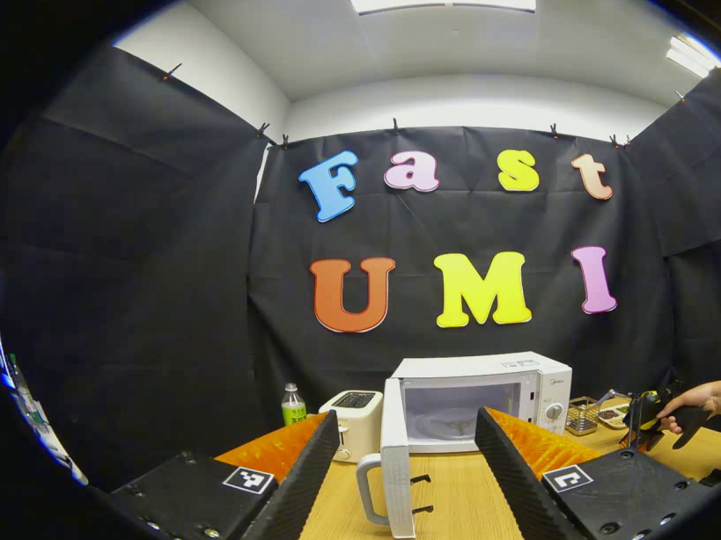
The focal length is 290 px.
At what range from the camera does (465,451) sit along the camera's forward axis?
0.470m

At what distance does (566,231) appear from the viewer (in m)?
0.824

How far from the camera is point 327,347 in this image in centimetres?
94.4

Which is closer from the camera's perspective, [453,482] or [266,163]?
[453,482]

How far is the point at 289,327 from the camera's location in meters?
0.986

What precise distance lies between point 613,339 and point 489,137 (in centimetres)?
105.8

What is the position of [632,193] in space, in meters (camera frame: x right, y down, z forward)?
(1.145, -0.424, 0.748)

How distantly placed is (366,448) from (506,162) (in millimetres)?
1198

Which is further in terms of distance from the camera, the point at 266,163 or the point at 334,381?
the point at 266,163

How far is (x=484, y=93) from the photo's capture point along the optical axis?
117.5cm

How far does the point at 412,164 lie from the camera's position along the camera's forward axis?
41.05 inches

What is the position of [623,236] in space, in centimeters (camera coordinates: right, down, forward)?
(101.7, -18.4, 74.1)

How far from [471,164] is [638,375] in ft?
3.901

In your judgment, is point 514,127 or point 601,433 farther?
point 514,127

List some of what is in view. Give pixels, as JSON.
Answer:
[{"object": "tabletop", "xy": [460, 531]}, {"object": "microwave", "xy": [482, 399]}]

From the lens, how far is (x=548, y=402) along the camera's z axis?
0.415m

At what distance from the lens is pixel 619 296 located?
70.8 cm

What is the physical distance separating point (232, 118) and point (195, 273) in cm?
81.9
